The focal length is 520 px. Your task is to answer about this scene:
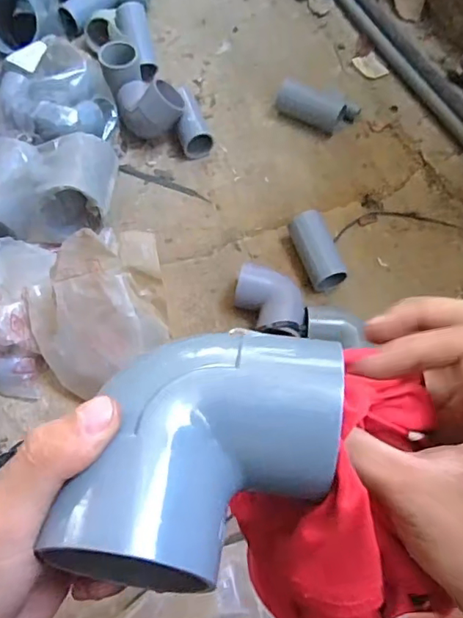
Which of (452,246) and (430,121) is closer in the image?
(452,246)

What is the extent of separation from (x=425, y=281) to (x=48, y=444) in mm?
790

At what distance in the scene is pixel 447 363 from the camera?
0.204 m

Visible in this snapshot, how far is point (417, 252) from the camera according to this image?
883mm

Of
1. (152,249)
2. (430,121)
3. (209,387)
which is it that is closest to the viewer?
(209,387)

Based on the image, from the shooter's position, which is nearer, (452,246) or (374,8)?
(452,246)

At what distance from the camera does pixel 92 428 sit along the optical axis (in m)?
0.174

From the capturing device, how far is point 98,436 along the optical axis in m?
0.175

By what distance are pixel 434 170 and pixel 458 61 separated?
26.5 centimetres

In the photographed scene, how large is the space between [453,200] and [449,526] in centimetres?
82.7

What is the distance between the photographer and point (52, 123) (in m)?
0.861

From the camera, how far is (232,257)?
2.831 ft

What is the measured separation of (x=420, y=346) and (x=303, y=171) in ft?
2.588

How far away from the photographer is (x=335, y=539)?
0.639 ft

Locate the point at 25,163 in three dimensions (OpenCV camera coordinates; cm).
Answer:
(-32.0, -22.2, 81.2)

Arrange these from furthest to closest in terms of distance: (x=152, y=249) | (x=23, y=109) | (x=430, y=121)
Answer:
(x=430, y=121) > (x=23, y=109) > (x=152, y=249)

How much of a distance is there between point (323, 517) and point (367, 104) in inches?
38.47

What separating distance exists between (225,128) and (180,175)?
0.134 metres

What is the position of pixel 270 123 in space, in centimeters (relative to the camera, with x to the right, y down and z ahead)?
(6.9, -33.9, 100.5)

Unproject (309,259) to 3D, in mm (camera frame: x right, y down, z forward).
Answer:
(118, -73, 823)

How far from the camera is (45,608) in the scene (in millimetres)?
214

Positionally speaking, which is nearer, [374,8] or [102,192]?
[102,192]

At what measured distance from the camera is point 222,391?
0.624 feet
